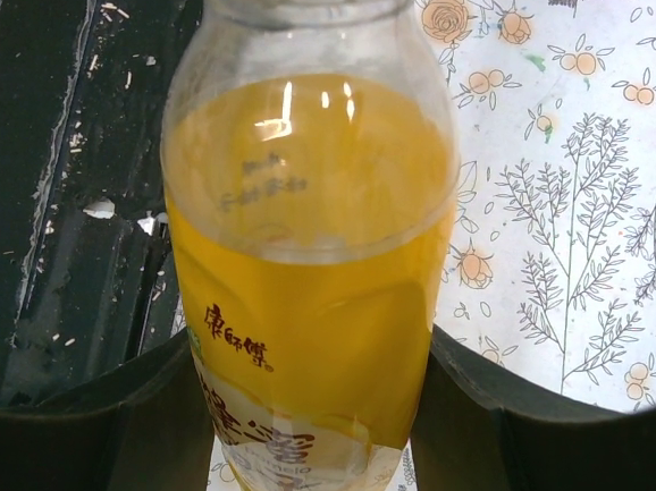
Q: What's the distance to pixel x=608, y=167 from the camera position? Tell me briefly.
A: Depth: 24.5 cm.
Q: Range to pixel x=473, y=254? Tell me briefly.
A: 23.9 cm.
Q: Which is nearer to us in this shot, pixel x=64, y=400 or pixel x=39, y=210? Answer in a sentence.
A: Pixel x=64, y=400 is the nearer one.
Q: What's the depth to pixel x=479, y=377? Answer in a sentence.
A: Pixel x=479, y=377 sits about 8.9 cm away.
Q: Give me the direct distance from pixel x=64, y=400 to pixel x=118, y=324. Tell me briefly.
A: Just about 18.3 cm.
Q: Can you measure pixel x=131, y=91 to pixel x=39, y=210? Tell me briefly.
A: Approximately 8.5 cm.
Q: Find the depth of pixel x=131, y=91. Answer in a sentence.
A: The depth is 25.8 cm.
